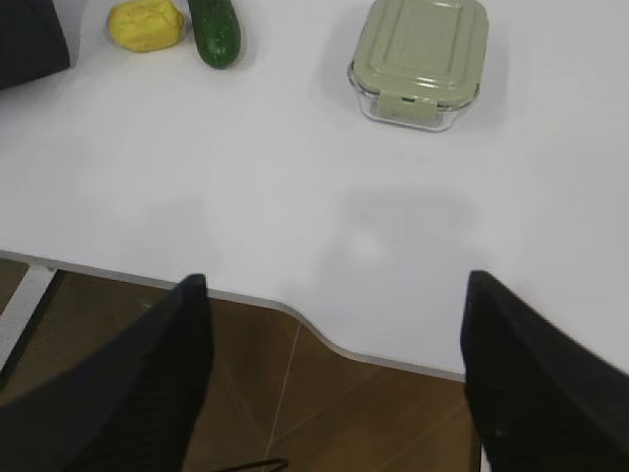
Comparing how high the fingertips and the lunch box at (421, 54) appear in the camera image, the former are lower.
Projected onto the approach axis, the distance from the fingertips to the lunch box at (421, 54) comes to 13.0 inches.
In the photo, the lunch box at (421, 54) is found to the right of the gripper.
